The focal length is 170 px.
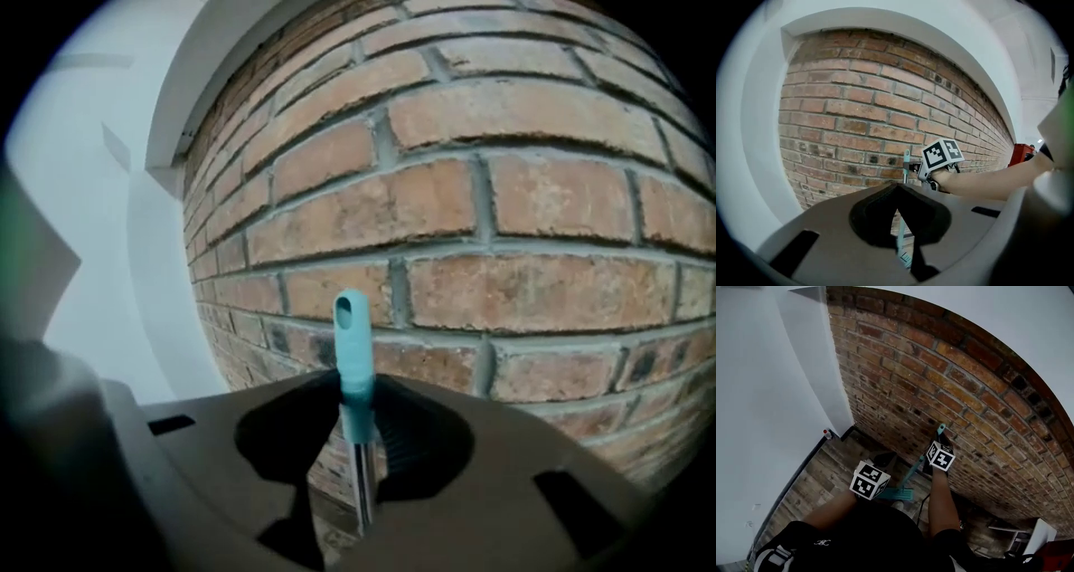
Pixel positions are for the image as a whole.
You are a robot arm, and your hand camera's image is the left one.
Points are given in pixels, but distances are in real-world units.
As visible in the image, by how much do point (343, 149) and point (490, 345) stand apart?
166 mm

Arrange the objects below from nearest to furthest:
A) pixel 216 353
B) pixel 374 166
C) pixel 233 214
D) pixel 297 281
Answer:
pixel 374 166 < pixel 297 281 < pixel 233 214 < pixel 216 353

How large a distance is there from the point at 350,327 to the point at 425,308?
0.048 meters

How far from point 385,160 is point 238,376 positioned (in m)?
0.512

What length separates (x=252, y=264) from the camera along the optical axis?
18.6 centimetres

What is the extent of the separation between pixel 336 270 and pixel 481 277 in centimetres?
9.8

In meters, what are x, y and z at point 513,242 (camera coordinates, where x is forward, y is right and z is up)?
(0.070, 0.083, 0.024)

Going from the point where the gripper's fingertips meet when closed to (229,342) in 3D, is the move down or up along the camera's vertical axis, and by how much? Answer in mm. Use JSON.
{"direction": "down", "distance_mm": 65}

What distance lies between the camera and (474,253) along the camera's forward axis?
8.2cm

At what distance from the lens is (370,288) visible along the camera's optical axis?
11.7 centimetres

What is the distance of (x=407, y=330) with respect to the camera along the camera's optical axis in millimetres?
110

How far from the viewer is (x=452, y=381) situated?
0.100 metres

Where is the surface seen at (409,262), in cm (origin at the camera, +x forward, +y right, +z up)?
(10.1, 3.1, 1.5)

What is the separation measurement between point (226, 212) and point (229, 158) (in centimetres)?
9.0

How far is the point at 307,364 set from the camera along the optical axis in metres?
0.171

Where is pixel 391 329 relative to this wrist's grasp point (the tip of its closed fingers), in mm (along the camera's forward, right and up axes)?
(9, 29, 23)

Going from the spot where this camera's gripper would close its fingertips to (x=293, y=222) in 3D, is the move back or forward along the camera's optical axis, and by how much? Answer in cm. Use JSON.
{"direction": "forward", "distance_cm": 3.3}

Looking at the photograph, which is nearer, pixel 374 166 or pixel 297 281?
pixel 374 166

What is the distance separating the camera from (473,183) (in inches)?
2.92

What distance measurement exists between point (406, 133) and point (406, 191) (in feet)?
0.134

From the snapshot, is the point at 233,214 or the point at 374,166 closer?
the point at 374,166

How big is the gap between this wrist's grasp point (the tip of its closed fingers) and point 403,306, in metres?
0.054

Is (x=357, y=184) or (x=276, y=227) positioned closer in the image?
(x=357, y=184)

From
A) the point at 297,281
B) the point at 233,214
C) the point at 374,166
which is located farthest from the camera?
the point at 233,214

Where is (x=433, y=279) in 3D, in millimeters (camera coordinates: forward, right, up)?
(96, 45, 4)

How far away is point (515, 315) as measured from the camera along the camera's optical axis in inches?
2.99

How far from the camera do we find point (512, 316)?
3.02 inches
